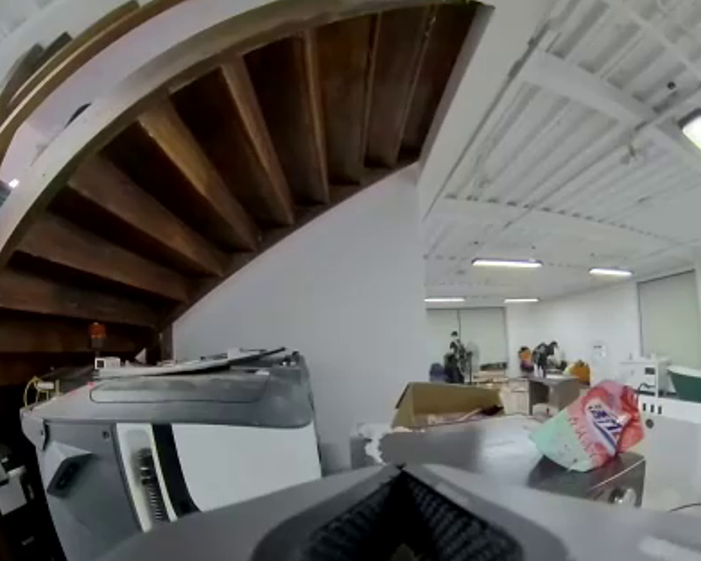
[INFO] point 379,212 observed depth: 1.905 m.
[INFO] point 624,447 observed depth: 0.327 m.
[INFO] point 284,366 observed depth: 0.684 m.
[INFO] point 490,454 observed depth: 0.493 m.
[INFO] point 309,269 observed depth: 1.780 m.
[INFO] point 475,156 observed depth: 2.008 m.
